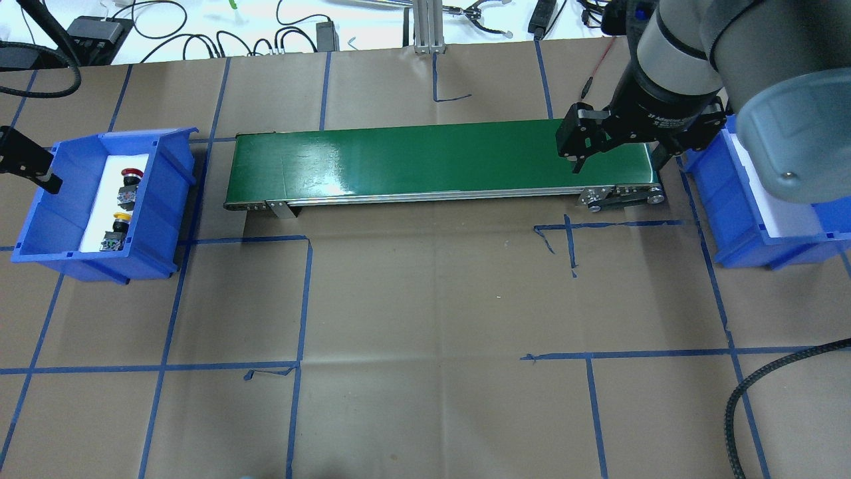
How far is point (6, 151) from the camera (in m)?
0.499
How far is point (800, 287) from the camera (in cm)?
80.4
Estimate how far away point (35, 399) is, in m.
0.799
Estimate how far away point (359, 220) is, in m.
0.903
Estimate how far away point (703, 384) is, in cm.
74.8
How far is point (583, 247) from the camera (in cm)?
86.0
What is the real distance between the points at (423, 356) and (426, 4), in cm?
69.9
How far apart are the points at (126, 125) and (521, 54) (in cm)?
89.9
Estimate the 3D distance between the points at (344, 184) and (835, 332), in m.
0.875
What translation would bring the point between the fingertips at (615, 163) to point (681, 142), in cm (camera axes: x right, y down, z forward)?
4.8, -1.4, -5.1
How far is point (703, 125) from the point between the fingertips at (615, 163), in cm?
10.4
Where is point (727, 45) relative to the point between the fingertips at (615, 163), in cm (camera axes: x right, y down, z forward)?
-4.7, -2.2, -27.4
